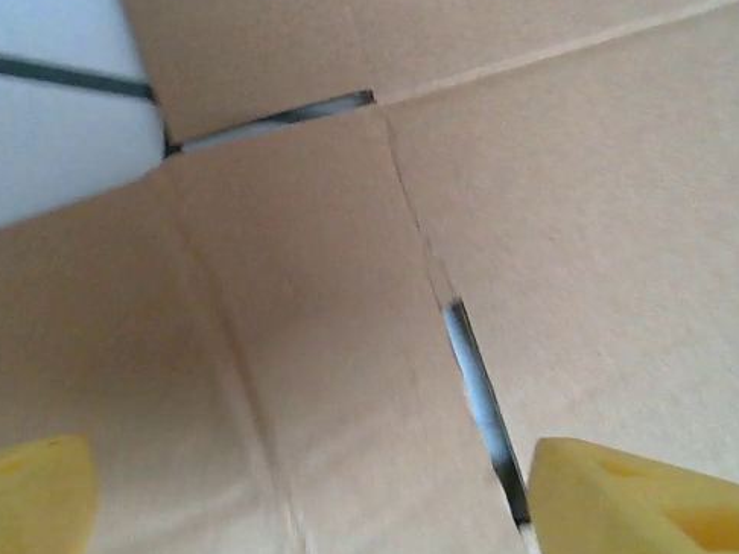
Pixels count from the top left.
how much do we translate the arm in the plane at right angles to the fingers to target the cardboard at column 570, row 44
I need it in mm. Reply in plain English.
For a straight-on approach to the cardboard at column 570, row 44, shift the end effector 72 mm right and 49 mm up.
Guess how far the cardboard at column 570, row 44 is from the lens. I need it in mm. Reply in plain English.
Seen from the camera, the cardboard at column 570, row 44 lies at a depth of 166 mm.
